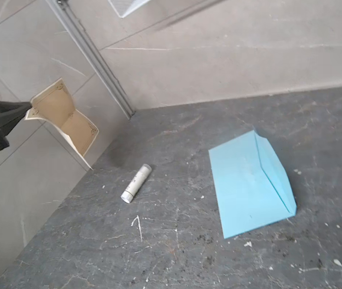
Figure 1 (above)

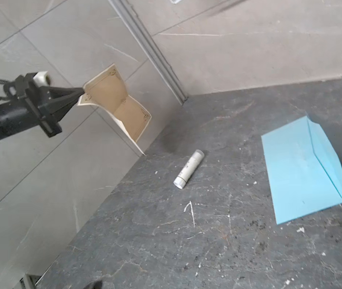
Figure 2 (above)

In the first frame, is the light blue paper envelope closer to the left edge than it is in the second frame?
yes
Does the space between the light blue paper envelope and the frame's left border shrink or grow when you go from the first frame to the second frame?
grow
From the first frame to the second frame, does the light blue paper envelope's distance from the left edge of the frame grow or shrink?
grow
